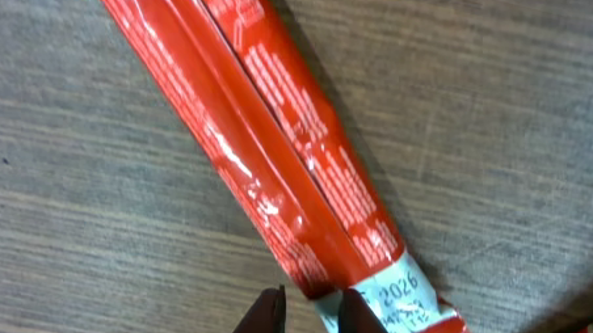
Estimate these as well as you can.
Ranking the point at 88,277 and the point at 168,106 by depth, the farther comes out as the point at 88,277.
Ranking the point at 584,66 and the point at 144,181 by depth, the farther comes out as the point at 144,181.
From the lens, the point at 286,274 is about 105mm away.
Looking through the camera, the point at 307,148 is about 92mm away.
